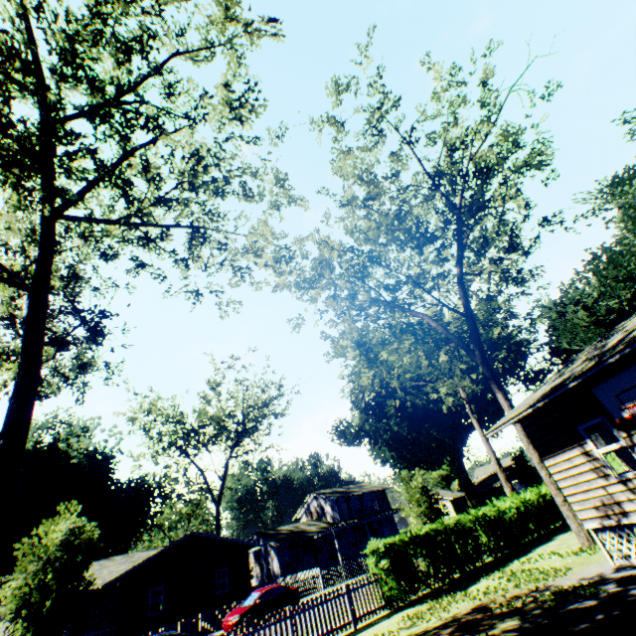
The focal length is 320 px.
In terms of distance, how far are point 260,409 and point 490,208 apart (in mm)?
44632

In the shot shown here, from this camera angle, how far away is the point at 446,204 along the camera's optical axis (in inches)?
695

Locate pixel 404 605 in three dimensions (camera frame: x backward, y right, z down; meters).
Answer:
(-12.70, 3.47, 11.49)

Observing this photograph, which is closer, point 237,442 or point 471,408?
point 471,408

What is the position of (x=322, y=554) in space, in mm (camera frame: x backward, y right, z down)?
(-39688, 558, 29456)

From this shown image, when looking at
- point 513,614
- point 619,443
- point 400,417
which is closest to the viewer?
point 513,614

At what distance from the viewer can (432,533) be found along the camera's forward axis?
1471 cm

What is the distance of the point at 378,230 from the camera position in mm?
17234

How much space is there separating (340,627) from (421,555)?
4602 mm

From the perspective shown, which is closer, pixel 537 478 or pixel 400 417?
pixel 400 417

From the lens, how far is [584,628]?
6.26 meters

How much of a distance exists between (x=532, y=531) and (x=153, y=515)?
4263 centimetres

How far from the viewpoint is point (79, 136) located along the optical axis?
10977mm

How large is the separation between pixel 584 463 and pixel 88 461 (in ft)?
160

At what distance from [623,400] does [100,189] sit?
61.0ft

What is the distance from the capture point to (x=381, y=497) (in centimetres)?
4941

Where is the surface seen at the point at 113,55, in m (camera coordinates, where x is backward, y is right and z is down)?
(-10.77, -6.91, -8.90)

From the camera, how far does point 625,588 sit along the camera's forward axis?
7.55 m

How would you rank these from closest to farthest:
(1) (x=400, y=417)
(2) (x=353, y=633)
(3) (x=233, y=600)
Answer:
(2) (x=353, y=633)
(3) (x=233, y=600)
(1) (x=400, y=417)

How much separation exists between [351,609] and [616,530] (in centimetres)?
922

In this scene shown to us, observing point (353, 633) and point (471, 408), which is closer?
point (353, 633)

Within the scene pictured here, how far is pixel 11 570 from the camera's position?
38.8 m

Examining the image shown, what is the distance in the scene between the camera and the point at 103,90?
1048 centimetres
